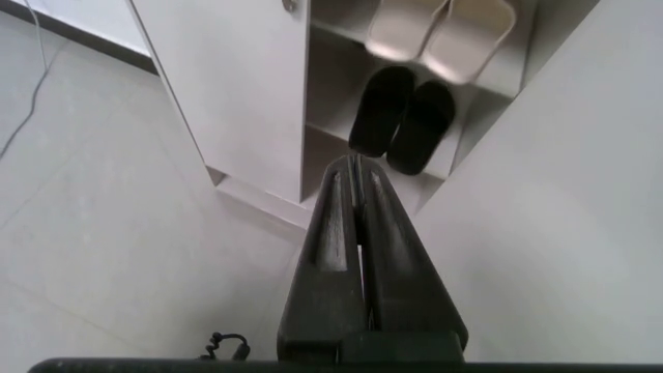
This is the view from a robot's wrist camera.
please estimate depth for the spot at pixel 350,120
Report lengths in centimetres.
61 centimetres
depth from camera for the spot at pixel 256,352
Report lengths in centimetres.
75 centimetres
